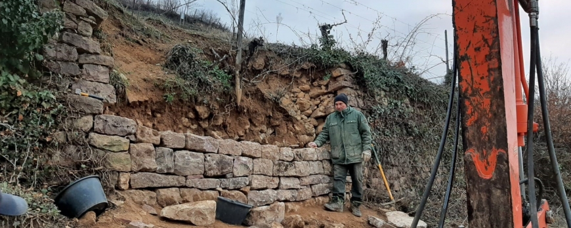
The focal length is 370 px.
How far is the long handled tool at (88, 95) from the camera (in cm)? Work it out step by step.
Edges: (74, 90), (104, 99)
Actual span across the view ≈ 31.2 cm
Span in the image = sqrt((104 - 74)^2 + (99 - 90)^2) = 31 px
Depth = focal length * actual span / span in the image = 370 * 31.2 / 31 = 372.4 cm
